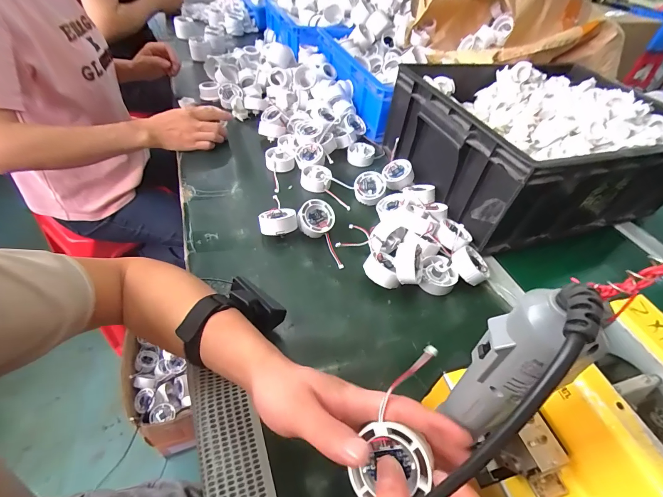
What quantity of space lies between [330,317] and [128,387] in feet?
2.190

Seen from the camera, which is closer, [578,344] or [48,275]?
[578,344]

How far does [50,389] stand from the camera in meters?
1.003

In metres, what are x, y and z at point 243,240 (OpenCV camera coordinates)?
(-0.132, -0.012, 0.493)

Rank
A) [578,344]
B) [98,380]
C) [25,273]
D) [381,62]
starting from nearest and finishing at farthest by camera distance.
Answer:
[578,344]
[25,273]
[381,62]
[98,380]

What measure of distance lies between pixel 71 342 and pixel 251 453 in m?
1.095

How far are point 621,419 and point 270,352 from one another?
0.826 ft

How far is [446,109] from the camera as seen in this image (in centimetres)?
51.0

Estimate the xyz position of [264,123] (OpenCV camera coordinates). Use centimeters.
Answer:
(-14.5, -27.1, 71.2)

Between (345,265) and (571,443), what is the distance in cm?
31.0

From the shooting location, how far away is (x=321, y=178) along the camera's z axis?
0.594 metres

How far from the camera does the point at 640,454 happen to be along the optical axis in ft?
0.673

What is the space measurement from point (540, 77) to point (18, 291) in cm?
83.5

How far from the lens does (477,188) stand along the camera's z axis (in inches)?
19.32

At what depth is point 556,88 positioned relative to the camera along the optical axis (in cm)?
60.3

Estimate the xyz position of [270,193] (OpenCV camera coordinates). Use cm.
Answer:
(-10.7, -9.7, 57.7)

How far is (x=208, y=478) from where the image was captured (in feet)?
0.941

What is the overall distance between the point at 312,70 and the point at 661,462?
2.988ft

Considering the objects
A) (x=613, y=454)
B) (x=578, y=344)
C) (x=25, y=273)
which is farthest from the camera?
(x=25, y=273)

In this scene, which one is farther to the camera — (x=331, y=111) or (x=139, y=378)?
(x=139, y=378)

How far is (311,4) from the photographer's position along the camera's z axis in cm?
101.3

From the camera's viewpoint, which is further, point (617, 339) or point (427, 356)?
point (617, 339)

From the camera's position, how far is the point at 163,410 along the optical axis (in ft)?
2.611
